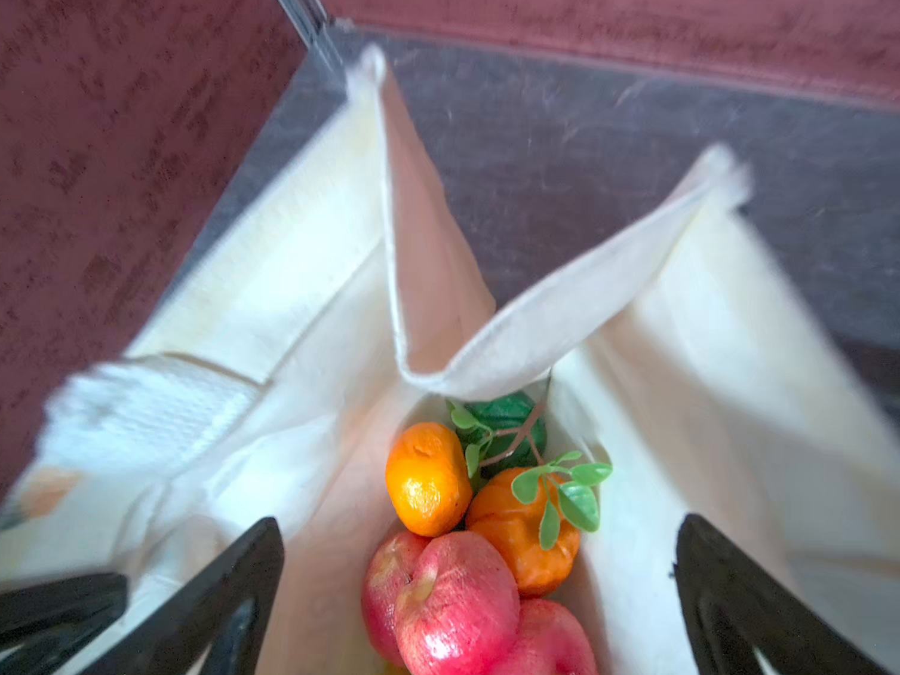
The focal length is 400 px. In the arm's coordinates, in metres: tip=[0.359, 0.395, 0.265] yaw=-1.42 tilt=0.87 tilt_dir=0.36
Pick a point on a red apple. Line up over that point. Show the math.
Red apple: at (457, 606)
Spot straight below the gripper: (531, 508)
Error right in the image ≈ -0.028 m
Error up in the image ≈ -0.033 m
Image right, in the arm's axes = (cos(yaw), sin(yaw)) = (cos(-1.42), sin(-1.42)) = (0.150, -0.989)
Image up, in the arm's axes = (-sin(yaw), cos(yaw)) = (0.989, 0.150)
Move = error right × image right + error up × image up = -0.028 × (0.150, -0.989) + (-0.033) × (0.989, 0.150) = (-0.037, 0.023) m
Goal = tip + move = (0.359, 0.395) + (-0.037, 0.023) = (0.322, 0.418) m
Distance to move = √((-0.037)² + 0.023²) = 0.044 m
Already lined up (within 0.02 m)? 0.044 ≥ 0.02, so no
